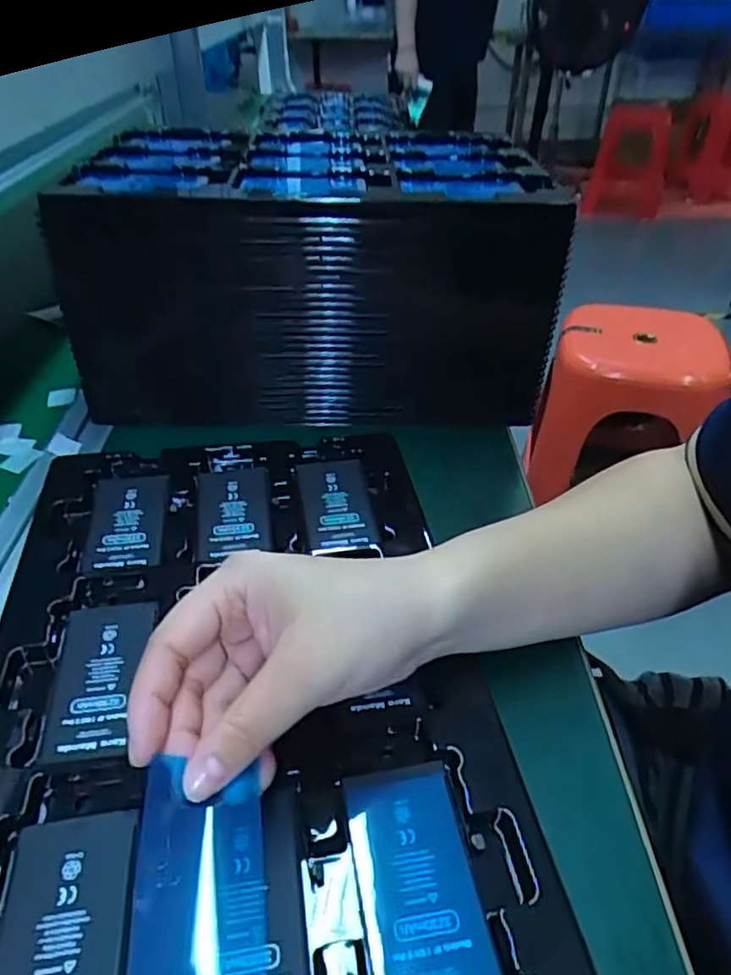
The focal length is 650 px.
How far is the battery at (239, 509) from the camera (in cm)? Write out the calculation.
Opposite edges: (221, 471), (221, 562)
Actual size: about 5.6 cm
Apparent size = 562 - 471 = 91 px
Distance from the camera = focal length * actual size / apparent size = 650 * 5.6 / 91 = 40.0 cm
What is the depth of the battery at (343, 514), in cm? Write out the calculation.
Opposite edges: (340, 460), (340, 556)
Actual size: about 6.0 cm
Apparent size = 556 - 460 = 96 px
Distance from the camera = focal length * actual size / apparent size = 650 * 6.0 / 96 = 40.6 cm
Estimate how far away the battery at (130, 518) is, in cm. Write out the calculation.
Opposite edges: (124, 478), (124, 569)
Actual size: about 5.5 cm
Apparent size = 569 - 478 = 91 px
Distance from the camera = focal length * actual size / apparent size = 650 * 5.5 / 91 = 39.3 cm
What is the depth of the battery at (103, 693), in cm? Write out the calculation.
Opposite edges: (114, 605), (79, 760)
Actual size: about 7.4 cm
Apparent size = sqrt((114 - 79)^2 + (760 - 605)^2) = 159 px
Distance from the camera = focal length * actual size / apparent size = 650 * 7.4 / 159 = 30.3 cm
